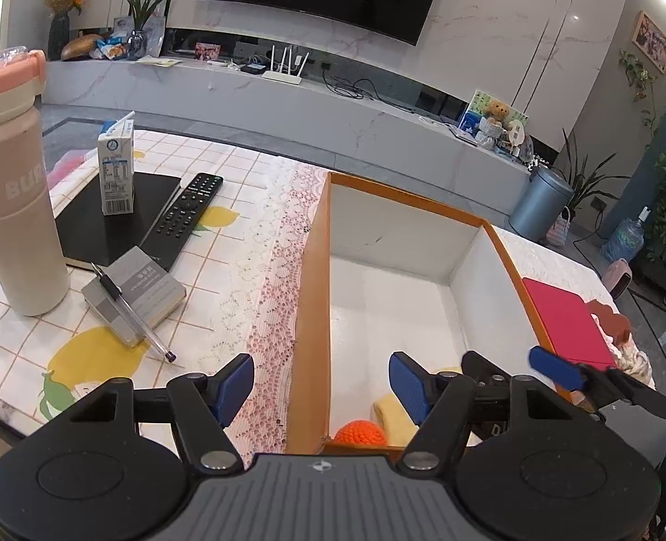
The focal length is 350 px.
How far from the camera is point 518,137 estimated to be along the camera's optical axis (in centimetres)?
163.1

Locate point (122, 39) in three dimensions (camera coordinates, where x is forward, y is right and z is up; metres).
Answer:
(1.288, -1.123, 1.264)

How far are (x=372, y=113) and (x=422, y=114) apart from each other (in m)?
0.366

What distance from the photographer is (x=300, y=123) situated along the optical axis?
1.548 metres

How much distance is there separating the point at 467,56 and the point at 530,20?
46.0cm

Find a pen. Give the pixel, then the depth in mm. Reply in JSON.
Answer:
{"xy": [129, 312], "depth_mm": 253}

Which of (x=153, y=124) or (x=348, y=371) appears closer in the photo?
(x=348, y=371)

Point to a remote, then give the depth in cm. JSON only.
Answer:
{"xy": [183, 221], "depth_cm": 37.1}

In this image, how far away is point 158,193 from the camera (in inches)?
15.71

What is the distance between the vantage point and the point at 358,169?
1.584 m

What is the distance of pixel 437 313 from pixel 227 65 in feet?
5.433

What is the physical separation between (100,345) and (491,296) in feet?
1.266

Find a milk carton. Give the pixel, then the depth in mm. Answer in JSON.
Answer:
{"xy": [116, 168], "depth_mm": 310}

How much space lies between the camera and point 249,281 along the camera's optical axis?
0.353 metres

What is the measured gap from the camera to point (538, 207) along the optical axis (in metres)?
1.544

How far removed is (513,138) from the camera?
5.339 feet

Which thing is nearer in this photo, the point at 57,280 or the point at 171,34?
the point at 57,280

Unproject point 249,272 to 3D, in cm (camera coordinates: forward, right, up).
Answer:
(36.3, -8.9, -0.2)

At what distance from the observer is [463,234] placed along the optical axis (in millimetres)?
396

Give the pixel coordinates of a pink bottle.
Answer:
(10, 186)

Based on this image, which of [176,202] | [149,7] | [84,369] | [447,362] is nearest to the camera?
[84,369]

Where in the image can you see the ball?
(361, 432)
